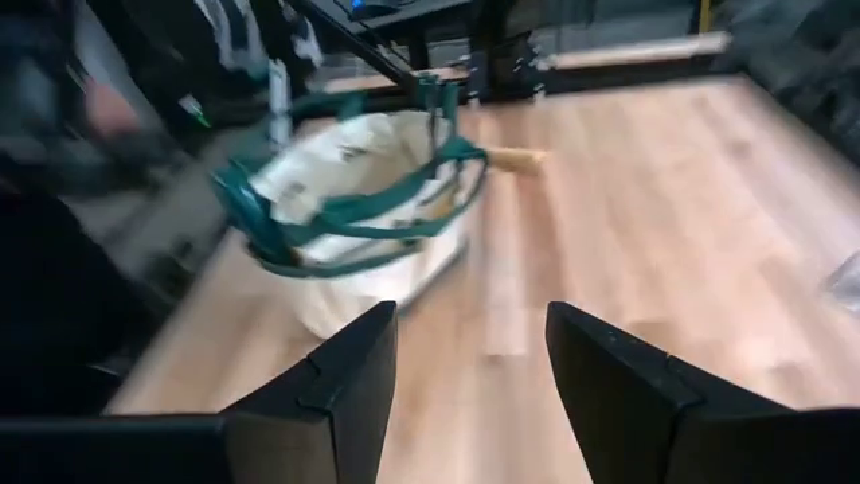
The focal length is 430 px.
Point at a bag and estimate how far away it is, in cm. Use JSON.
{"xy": [347, 210], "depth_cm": 30.6}
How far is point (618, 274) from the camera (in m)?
0.415
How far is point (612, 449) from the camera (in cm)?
7.5
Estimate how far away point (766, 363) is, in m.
0.328
